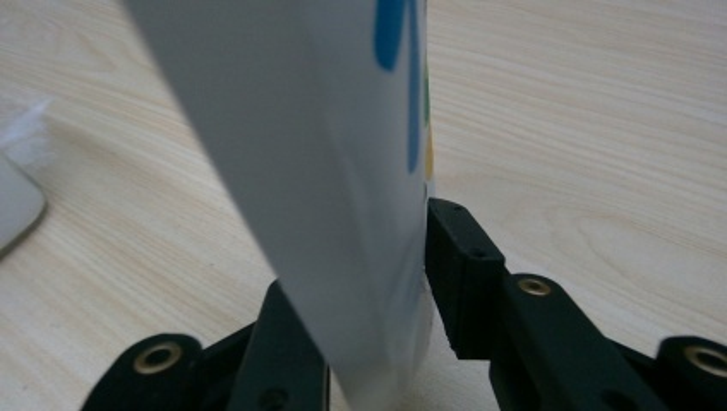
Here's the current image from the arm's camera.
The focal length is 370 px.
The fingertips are 0.042 metres off the table.
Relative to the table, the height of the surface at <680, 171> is 0.000 metres.
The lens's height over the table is 0.136 metres.
